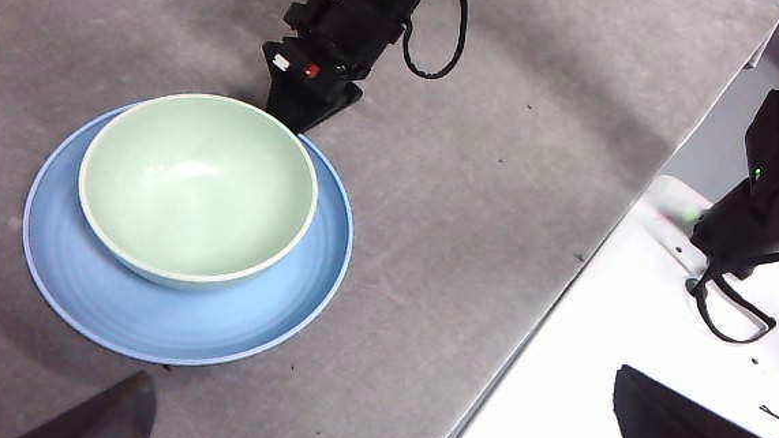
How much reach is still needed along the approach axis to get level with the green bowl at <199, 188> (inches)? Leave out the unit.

12.1

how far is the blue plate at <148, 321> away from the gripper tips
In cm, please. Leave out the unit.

28.9

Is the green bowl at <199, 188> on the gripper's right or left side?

left

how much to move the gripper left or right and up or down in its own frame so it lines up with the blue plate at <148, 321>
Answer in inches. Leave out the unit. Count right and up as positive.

-5.7, -4.2

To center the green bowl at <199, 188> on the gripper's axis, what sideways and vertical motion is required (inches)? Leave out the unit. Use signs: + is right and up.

-5.1, -1.9

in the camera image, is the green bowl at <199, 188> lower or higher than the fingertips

higher

